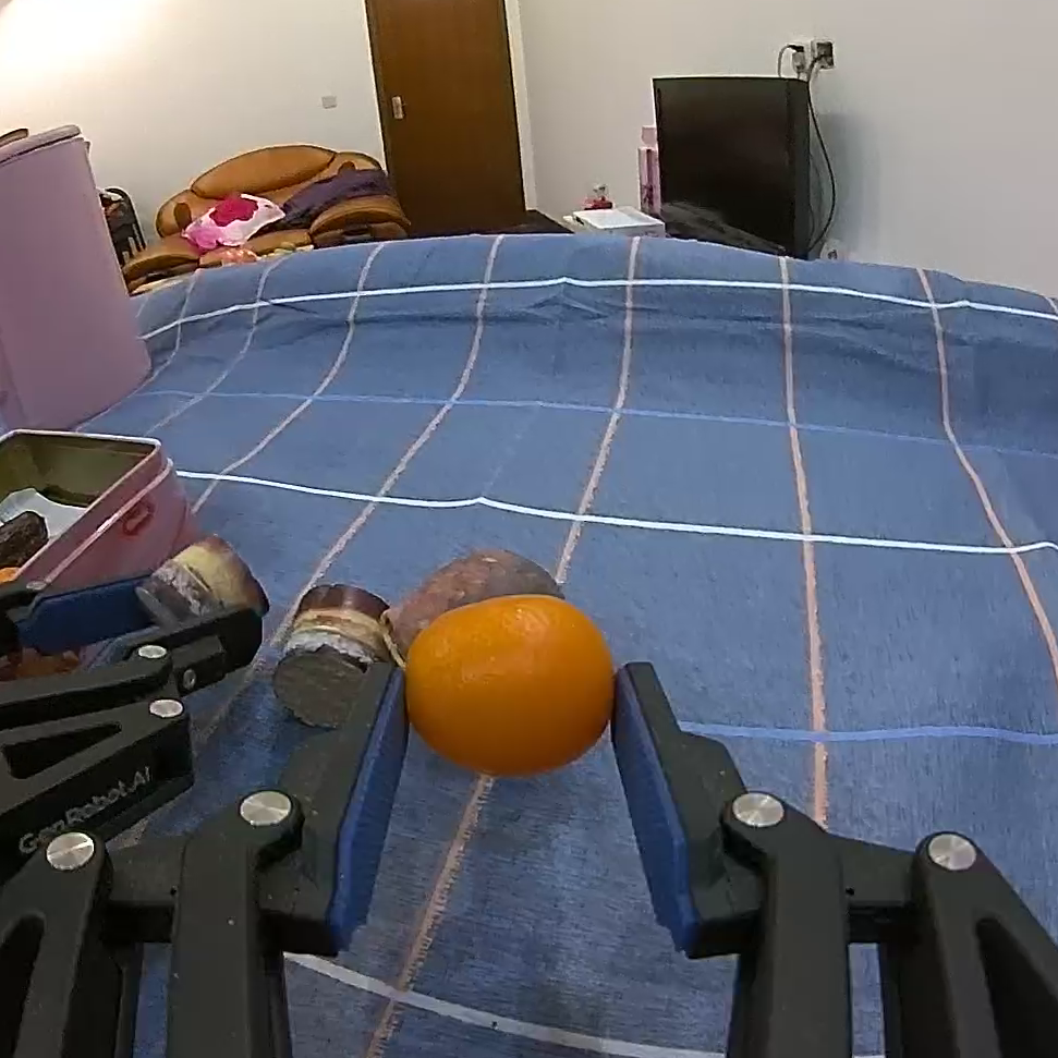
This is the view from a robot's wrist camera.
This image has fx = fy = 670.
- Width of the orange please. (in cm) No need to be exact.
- 4 centimeters
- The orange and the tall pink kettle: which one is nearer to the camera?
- The orange
